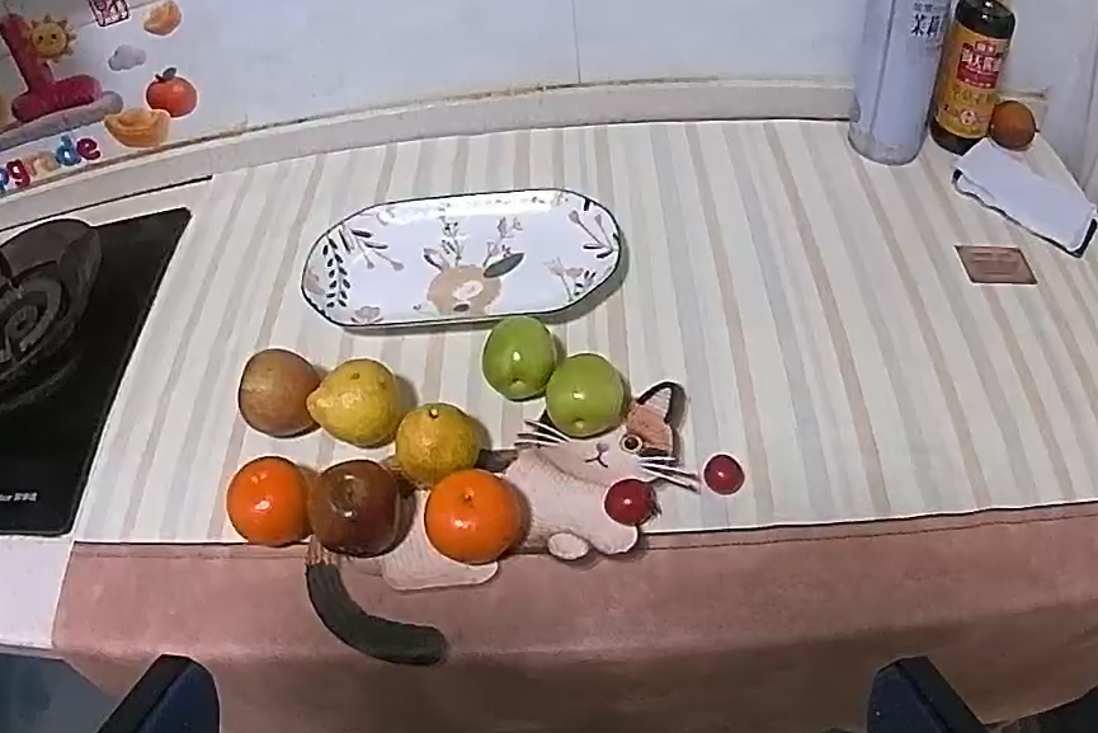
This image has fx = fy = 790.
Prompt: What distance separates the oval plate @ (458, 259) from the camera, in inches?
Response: Around 27.1 inches

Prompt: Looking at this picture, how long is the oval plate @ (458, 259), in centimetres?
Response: Around 28.5 centimetres

